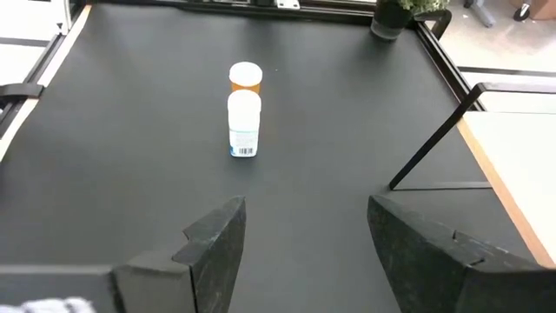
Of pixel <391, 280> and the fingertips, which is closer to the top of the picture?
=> the fingertips
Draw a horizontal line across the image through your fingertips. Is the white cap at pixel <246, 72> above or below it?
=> above
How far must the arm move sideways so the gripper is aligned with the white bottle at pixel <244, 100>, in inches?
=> left 2.1 in
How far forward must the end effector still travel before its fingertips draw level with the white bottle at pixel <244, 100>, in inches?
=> 9.6 in
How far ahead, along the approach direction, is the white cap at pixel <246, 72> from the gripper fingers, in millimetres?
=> 317 mm
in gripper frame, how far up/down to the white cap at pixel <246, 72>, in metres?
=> up 0.029 m
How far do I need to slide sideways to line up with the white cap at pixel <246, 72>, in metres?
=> left 0.058 m
